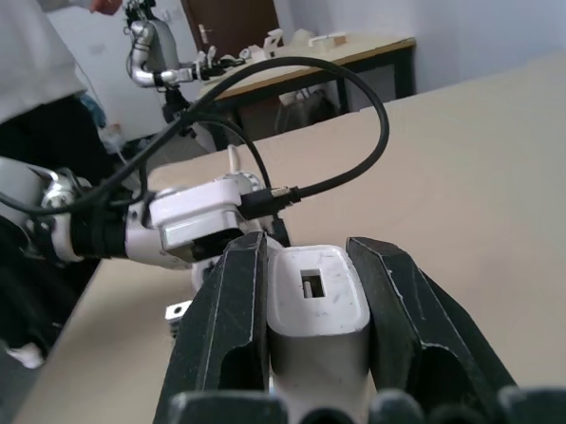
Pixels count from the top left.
Question: Need depth of the white charger near x=316, y=305 from the camera. (Unit: mm) No need to be exact.
Answer: 79 millimeters

Question: Need depth of the spot at pixel x=190, y=163 from the camera. (Unit: mm) No need to be exact.
Answer: 700 millimeters

Question: Need depth of the spot at pixel x=294, y=326 from the camera. (Unit: mm) No need to be exact.
Answer: 74 millimeters

Question: Need depth of the spot at pixel x=340, y=383 from the camera. (Unit: mm) No need to be exact.
Answer: 79 millimeters

Question: Need depth of the spot at pixel x=79, y=192 from the camera. (Unit: mm) No need to be exact.
Answer: 283 millimeters

Question: Need depth of the spot at pixel x=367, y=230 from the camera. (Unit: mm) No need to be exact.
Answer: 355 millimeters

Question: Give the depth of the spot at pixel x=348, y=282 relative to the camera. (Unit: mm) No need to be exact.
Answer: 85 millimeters

Question: Estimate the distance from the camera to the spot at pixel x=366, y=258. (Unit: mm) No need to be exact.
Answer: 84 millimeters

